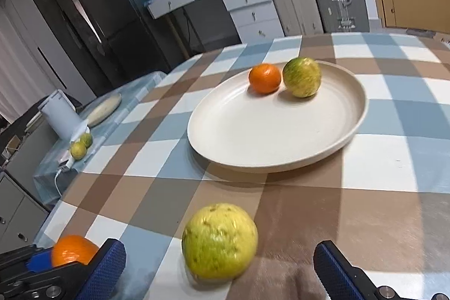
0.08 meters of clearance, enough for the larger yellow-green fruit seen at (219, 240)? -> Yes.
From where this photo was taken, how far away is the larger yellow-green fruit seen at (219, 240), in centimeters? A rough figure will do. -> 13 centimeters.
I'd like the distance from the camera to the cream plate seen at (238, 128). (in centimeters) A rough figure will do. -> 26 centimeters.
